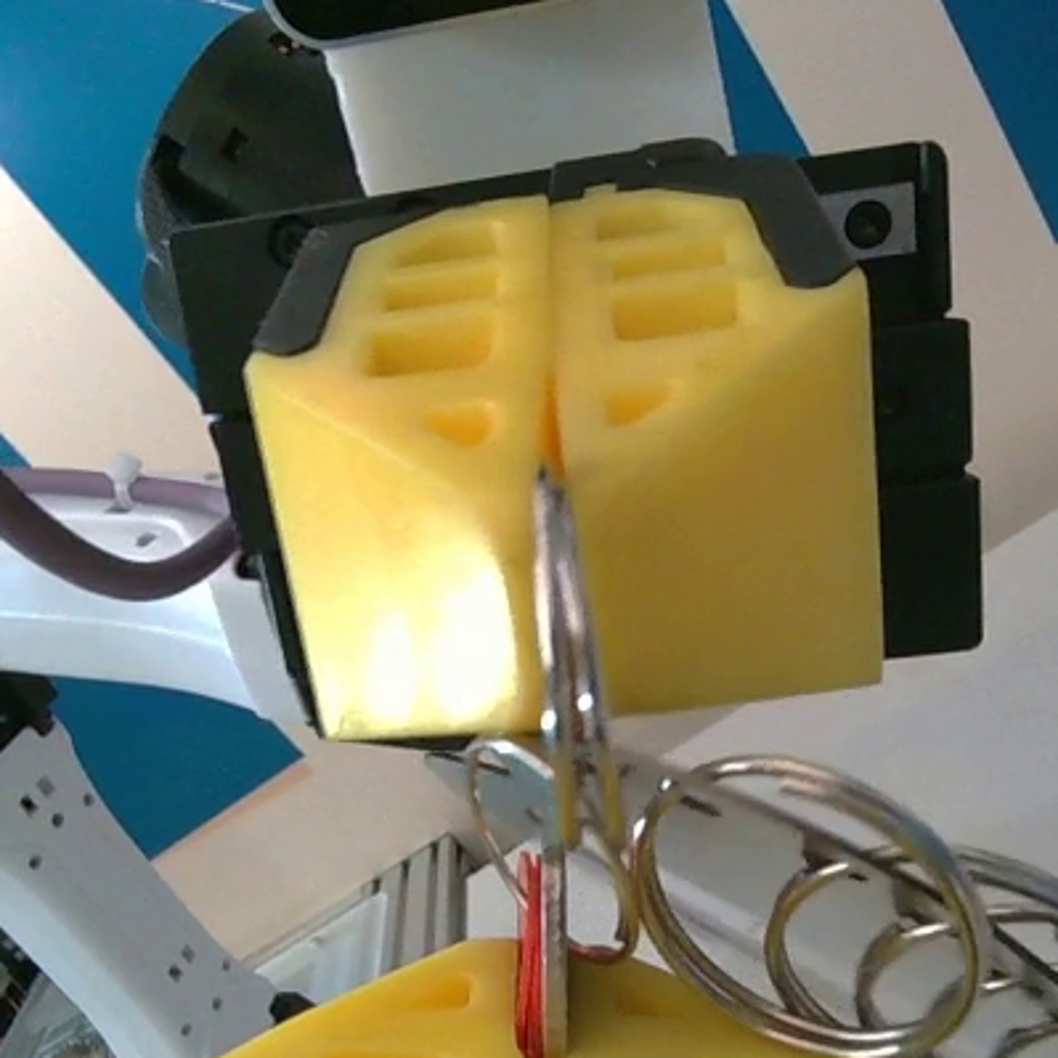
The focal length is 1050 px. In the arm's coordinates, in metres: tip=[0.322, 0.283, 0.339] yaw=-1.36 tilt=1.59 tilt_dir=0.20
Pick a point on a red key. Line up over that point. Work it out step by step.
Red key: at (536, 971)
Spot straight below the gripper: (550, 998)
Gap right in the picture ~ 0.006 m
Gap up in the picture ~ -0.013 m, ignoring height (the point only appears above the landing spot because of the viewpoint)
Picture right, in the arm's axes = (cos(yaw), sin(yaw)) = (cos(-1.36), sin(-1.36)) = (0.209, -0.978)
Picture up, in the arm's axes = (-sin(yaw), cos(yaw)) = (0.978, 0.209)
Move = gap right * picture right + gap up * picture up = 0.006 * (0.209, -0.978) + (-0.013) * (0.978, 0.209) = (-0.011, -0.009) m
Target = tip + move = (0.322, 0.283) + (-0.011, -0.009) = (0.311, 0.274) m
Length of the move = sqrt((-0.011)**2 + (-0.009)**2) = 0.014 m
Lined up before the move (within 0.02 m)? 0.014 < 0.02, so yes
